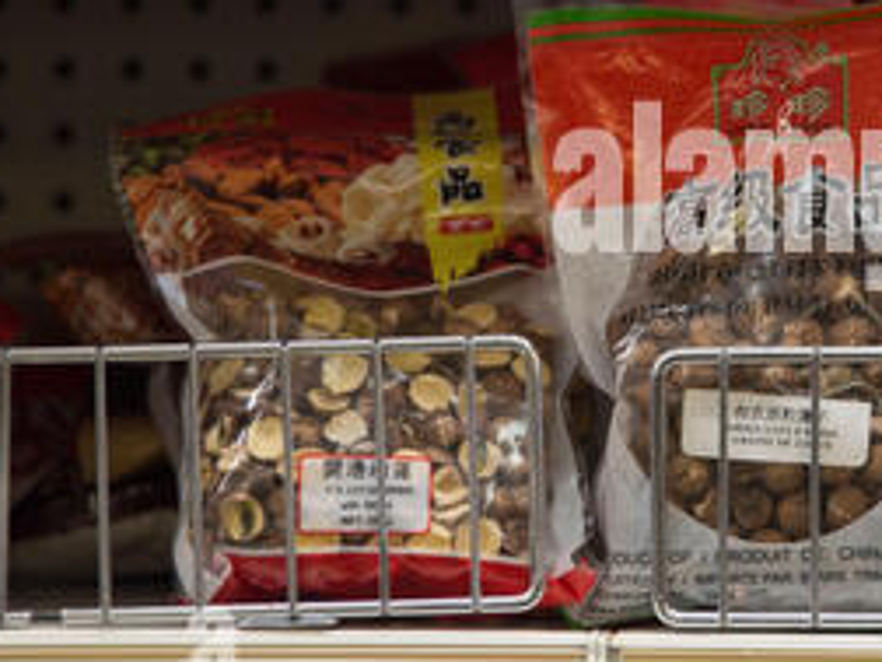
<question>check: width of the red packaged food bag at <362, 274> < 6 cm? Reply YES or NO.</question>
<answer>NO</answer>
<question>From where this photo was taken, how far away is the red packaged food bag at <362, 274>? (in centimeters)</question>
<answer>approx. 76.8 cm</answer>
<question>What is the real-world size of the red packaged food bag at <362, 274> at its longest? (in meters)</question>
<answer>approx. 0.189 m</answer>
